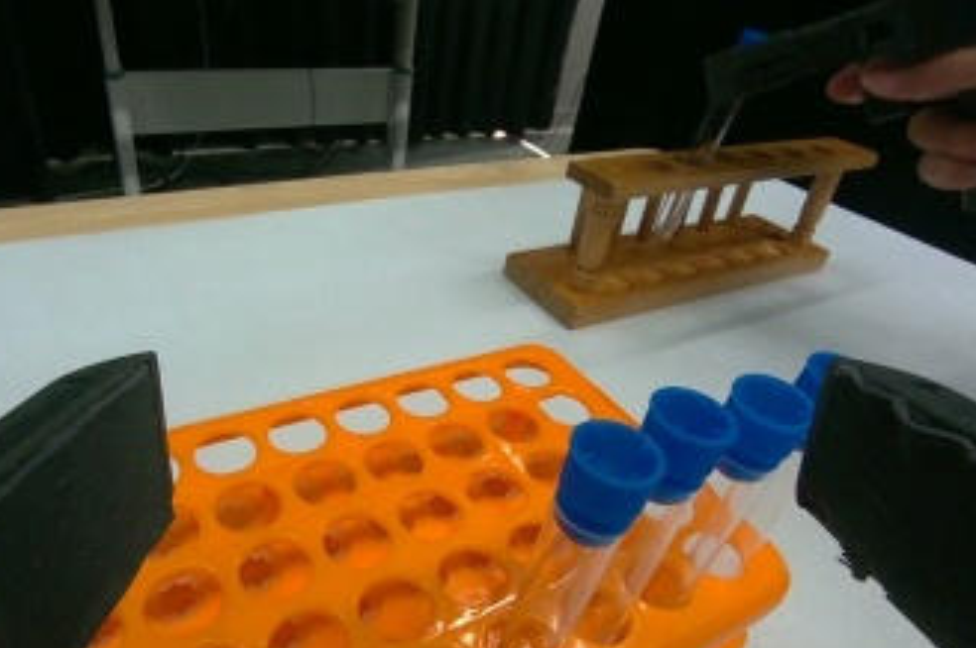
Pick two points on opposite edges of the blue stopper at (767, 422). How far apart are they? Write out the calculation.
True span ≈ 2.0 cm
Opposite edges: (763, 476), (772, 378)
Apparent span = √((772 - 763)² + (476 - 378)²) = 98 px
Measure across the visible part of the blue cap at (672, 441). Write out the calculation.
True span ≈ 1.4 cm
Opposite edges: (646, 421), (710, 469)
Apparent span = √((710 - 646)² + (469 - 421)²) = 80 px
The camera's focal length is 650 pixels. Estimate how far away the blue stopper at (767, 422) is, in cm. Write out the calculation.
Distance = focal length · true span / apparent span = 650 · 2.0 / 98 = 13.3 cm
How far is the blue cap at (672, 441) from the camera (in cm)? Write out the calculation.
Distance = focal length · true span / apparent span = 650 · 1.4 / 80 = 11.4 cm
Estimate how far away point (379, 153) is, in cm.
234.0
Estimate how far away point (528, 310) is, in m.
0.376
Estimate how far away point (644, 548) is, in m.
0.136
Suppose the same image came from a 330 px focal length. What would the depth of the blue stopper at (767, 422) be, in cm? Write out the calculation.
Distance = focal length · true span / apparent span = 330 · 2.0 / 98 = 6.7 cm
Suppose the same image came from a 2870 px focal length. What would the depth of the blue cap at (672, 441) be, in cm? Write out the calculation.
Distance = focal length · true span / apparent span = 2870 · 1.4 / 80 = 50.2 cm
